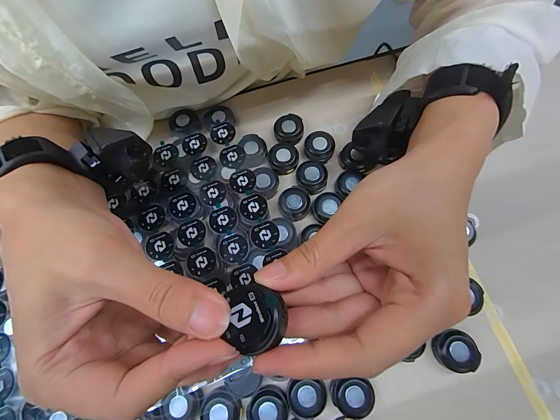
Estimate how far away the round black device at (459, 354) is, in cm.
20.0
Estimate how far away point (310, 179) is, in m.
0.242
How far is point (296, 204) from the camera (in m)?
0.236
